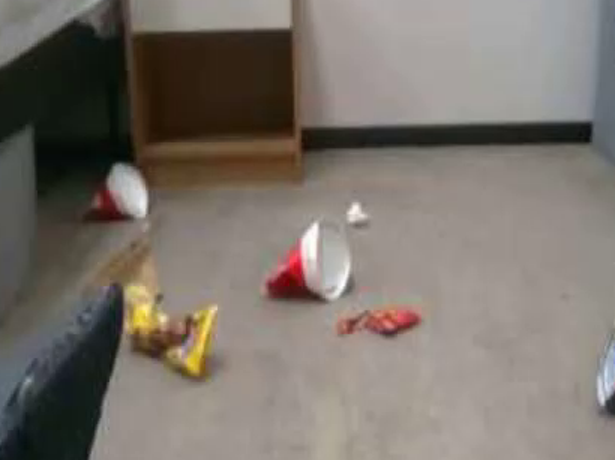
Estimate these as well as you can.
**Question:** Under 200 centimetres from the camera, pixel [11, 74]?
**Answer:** Yes

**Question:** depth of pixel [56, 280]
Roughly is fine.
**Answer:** Around 120 centimetres

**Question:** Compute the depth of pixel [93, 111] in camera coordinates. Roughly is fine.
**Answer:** Around 188 centimetres

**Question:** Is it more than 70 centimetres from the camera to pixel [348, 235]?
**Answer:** Yes

